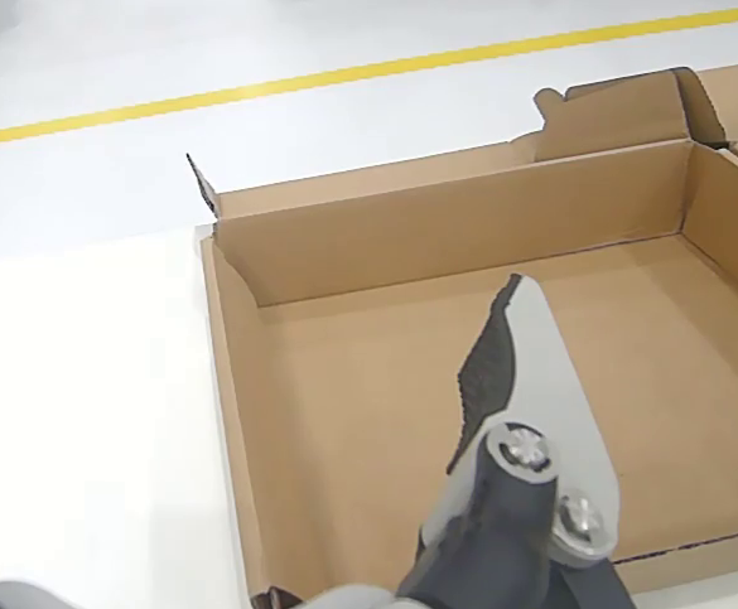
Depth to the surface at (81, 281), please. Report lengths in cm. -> Its depth is about 42.4 cm.
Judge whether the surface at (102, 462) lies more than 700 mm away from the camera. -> no
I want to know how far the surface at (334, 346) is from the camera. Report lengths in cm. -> Looks like 38.6 cm.
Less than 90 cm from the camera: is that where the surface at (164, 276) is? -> yes
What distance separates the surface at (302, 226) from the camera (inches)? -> Estimated at 15.4 in.
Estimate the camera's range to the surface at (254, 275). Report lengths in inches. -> Roughly 15.5 in.
